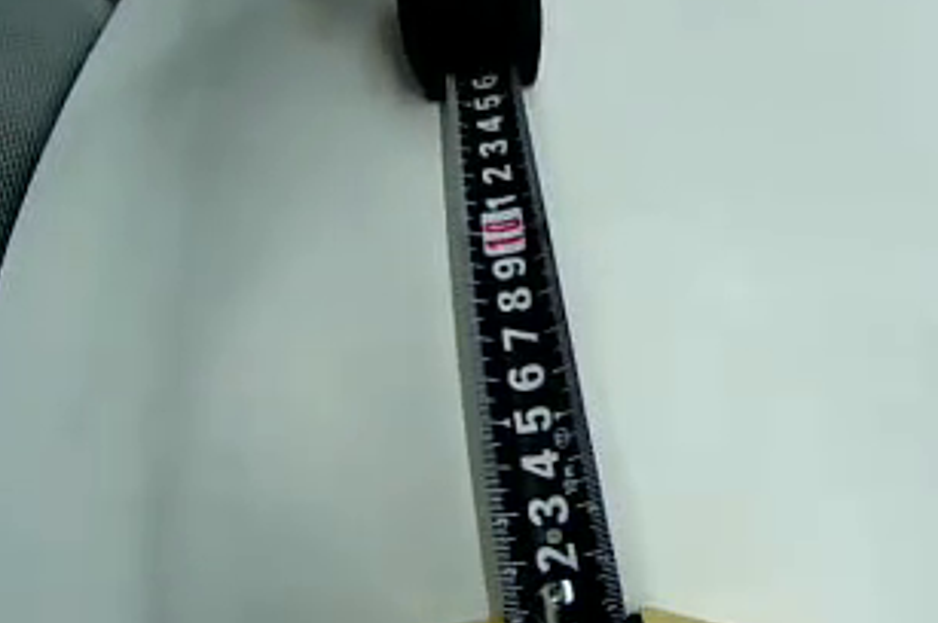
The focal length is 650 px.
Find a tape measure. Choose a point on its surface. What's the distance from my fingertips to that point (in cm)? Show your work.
Where the fingertips would meet: pixel (573, 612), depth ≈ 12.5 cm
Tape measure: pixel (539, 490), depth ≈ 13.1 cm
Forward = object depth − fingertip depth = 13.1 − 12.5 = 0.6 cm
Right of the fingertips ≈ -0.7 cm
Down from the fingertips ≈ -2.6 cm
Straight-line distance = √(forward² + right² + down²) = √(0.6² + (-0.7)² + (-2.6)²) = 2.8 cm
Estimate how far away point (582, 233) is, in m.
0.172
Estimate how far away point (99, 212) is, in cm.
19.1
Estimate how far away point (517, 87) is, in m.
0.189
